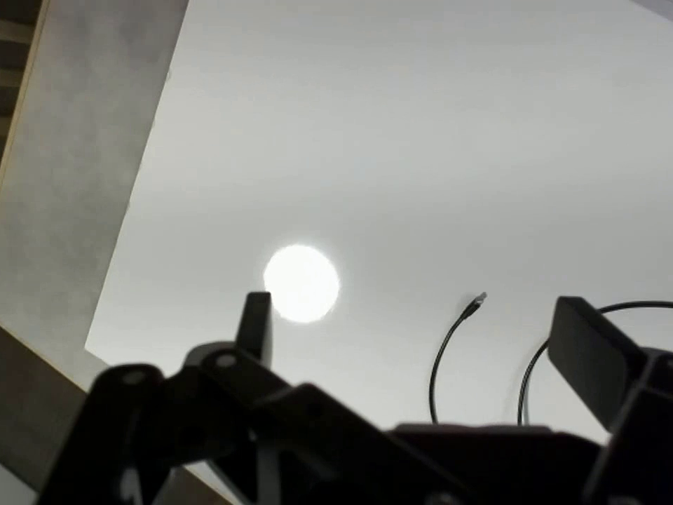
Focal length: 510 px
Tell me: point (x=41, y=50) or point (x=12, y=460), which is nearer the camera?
Point (x=41, y=50)

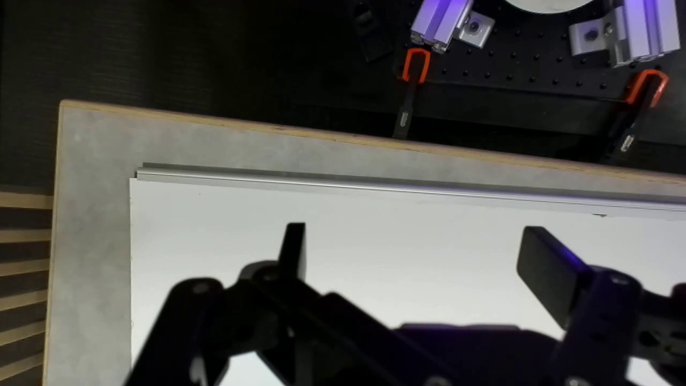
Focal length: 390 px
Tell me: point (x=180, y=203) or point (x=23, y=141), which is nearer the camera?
Point (x=180, y=203)

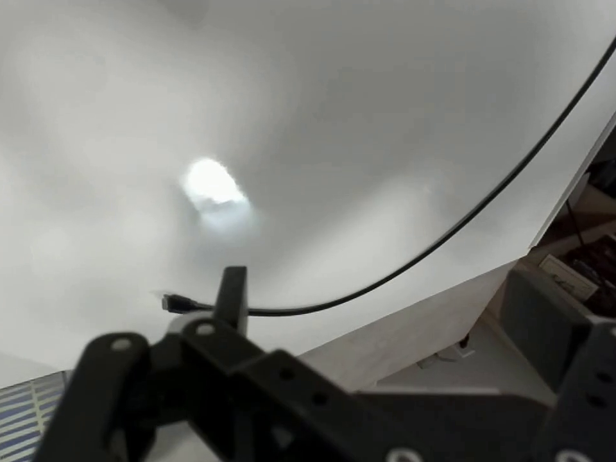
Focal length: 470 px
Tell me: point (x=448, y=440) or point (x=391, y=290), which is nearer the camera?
Point (x=448, y=440)

